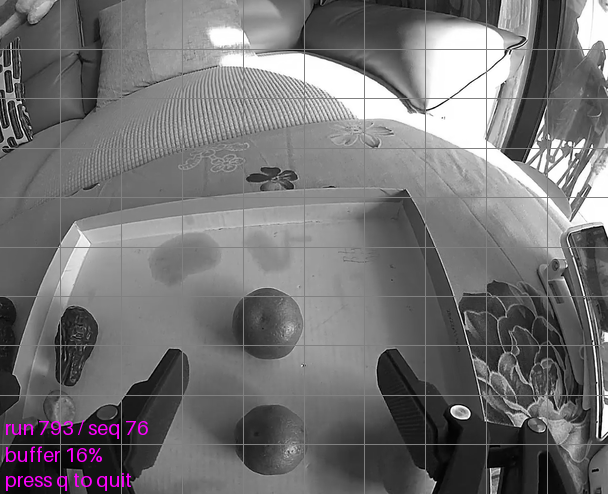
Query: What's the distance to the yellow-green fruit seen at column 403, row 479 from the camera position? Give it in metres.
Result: 0.096 meters
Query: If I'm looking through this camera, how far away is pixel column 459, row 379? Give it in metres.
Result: 0.136 meters
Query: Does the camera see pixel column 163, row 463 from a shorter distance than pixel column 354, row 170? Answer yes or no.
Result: yes
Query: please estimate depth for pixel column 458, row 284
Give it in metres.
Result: 0.190 meters
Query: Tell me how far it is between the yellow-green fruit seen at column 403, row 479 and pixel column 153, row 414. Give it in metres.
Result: 0.109 meters
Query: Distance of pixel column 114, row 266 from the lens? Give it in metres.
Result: 0.210 meters
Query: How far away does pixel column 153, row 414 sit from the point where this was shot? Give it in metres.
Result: 0.068 meters
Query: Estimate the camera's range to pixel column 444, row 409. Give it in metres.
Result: 0.070 meters
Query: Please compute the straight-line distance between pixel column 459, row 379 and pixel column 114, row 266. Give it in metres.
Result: 0.264 meters
